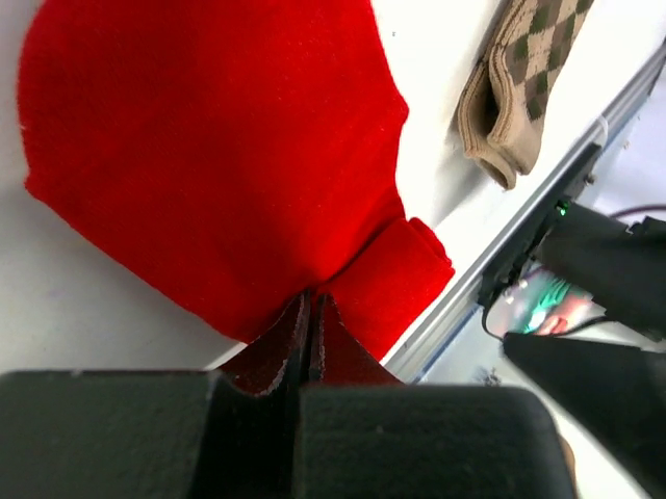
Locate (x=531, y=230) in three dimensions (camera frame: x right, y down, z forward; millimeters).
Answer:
(173, -19, 351)

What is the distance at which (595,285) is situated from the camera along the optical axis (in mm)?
318

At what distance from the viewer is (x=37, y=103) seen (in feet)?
0.208

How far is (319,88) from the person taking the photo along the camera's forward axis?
0.102 metres

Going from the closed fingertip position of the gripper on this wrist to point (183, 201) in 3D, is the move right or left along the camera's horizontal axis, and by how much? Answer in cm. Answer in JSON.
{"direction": "left", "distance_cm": 2.7}

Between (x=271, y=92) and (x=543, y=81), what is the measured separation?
6.50 inches

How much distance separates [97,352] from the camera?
9.9 centimetres

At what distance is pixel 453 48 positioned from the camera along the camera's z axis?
0.475 feet

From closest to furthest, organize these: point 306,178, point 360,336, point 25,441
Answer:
point 25,441
point 306,178
point 360,336

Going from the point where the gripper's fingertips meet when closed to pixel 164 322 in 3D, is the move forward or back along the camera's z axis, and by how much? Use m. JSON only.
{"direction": "back", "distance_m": 0.039}

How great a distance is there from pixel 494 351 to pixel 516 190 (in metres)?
0.428

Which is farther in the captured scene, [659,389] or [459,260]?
[459,260]

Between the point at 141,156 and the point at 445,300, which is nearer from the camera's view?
the point at 141,156

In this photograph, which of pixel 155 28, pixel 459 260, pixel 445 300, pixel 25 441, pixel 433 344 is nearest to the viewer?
pixel 25 441

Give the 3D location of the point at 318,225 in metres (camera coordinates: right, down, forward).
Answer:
(-0.004, -0.008, 0.127)

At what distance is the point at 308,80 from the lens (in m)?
0.098

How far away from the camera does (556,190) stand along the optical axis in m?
0.367

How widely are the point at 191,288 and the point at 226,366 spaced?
0.099ft

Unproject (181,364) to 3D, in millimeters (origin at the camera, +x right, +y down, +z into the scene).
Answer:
(-46, 34, 123)

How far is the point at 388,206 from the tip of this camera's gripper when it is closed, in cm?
4.4

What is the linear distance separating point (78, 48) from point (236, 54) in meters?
0.029

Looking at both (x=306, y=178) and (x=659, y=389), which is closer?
(x=306, y=178)

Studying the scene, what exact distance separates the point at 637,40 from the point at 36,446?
459 mm

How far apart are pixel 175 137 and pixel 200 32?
0.067 ft

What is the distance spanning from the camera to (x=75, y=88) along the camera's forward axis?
0.065m

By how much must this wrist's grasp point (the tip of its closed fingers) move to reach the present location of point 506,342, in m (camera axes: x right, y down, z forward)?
(0.087, 0.024, 0.038)

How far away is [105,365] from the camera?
10.2 centimetres
